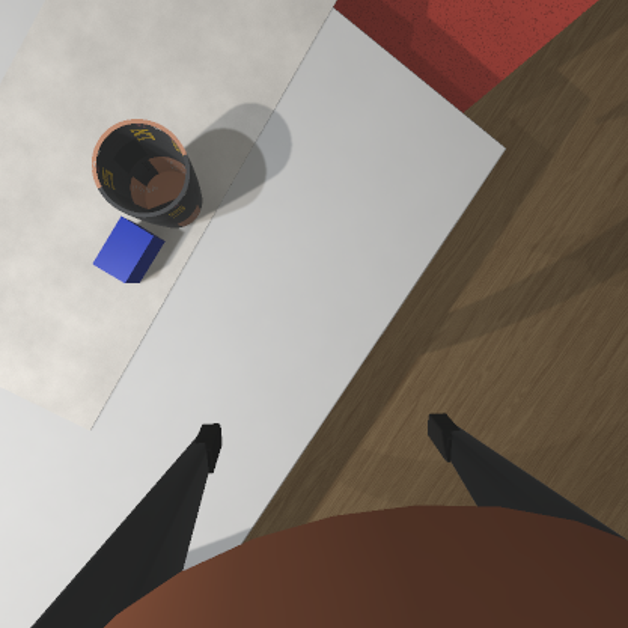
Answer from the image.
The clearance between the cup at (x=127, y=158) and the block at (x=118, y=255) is 0.8 cm.
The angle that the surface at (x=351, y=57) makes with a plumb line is 90°.
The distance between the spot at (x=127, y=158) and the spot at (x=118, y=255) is 8.6 cm.
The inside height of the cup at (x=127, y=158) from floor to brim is 10.5 cm.
